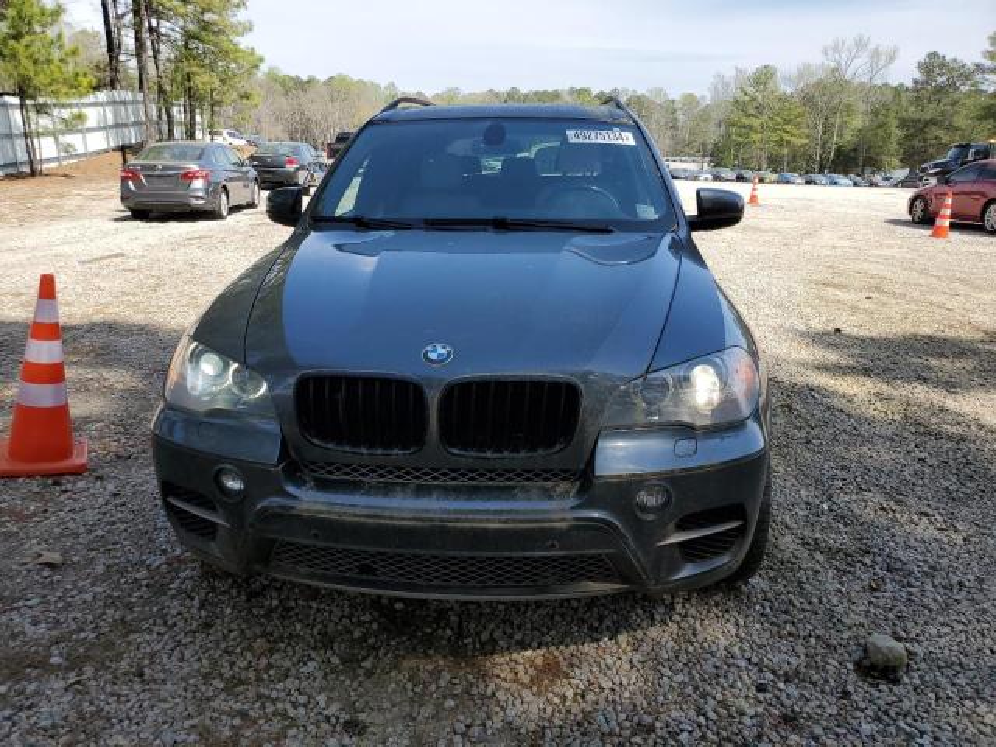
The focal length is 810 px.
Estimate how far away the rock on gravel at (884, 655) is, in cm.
248.0
